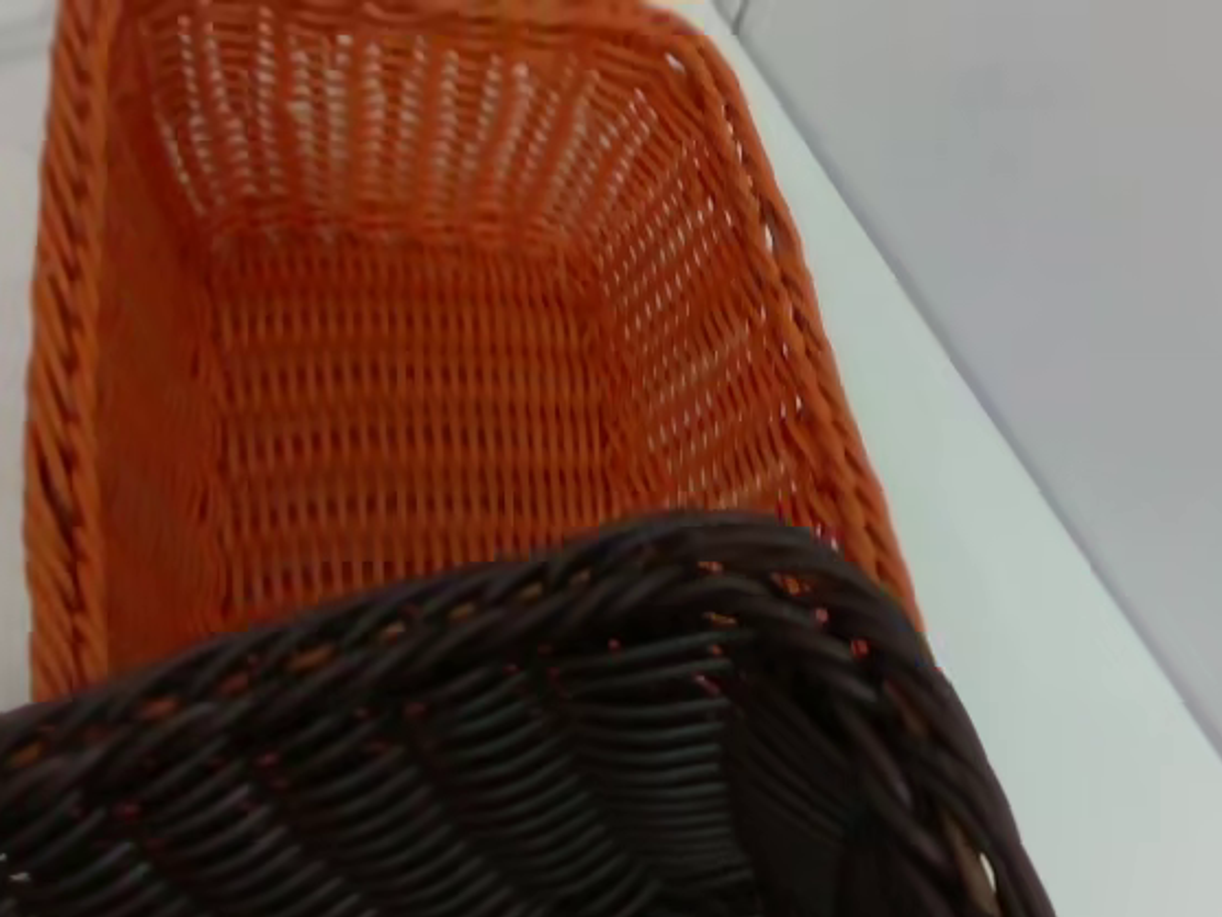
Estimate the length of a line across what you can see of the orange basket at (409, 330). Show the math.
True size: about 21.2 cm
Edge pixels: (30, 352), (810, 279)
Apparent size = sqrt((810 - 30)^2 + (352 - 279)^2) = 783 px
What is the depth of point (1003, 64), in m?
0.492
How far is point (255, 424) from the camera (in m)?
0.399
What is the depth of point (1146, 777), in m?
0.451
